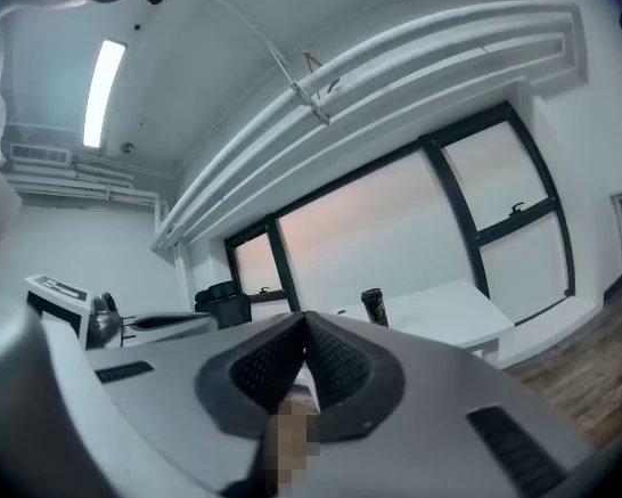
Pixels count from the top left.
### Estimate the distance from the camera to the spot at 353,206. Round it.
1.5 metres

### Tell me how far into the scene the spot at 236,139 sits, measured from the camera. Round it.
1.0 metres

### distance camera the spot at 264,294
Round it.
2.1 metres

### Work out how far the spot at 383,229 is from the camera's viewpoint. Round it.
1.4 metres

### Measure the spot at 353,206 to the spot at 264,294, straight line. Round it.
1.5 metres

